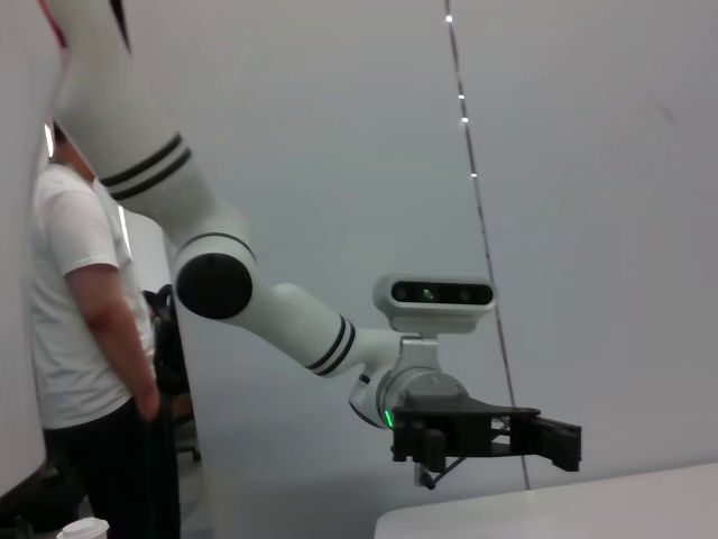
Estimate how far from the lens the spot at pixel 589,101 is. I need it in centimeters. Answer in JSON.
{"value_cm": 84.4}

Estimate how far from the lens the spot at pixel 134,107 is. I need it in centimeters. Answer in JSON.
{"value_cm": 48.5}

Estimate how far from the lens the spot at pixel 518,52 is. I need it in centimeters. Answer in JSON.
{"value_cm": 84.5}

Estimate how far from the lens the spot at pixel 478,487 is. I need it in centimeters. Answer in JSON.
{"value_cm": 89.1}

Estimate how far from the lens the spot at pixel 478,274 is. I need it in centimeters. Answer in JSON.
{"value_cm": 86.1}

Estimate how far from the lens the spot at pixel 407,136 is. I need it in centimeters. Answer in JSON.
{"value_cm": 85.8}

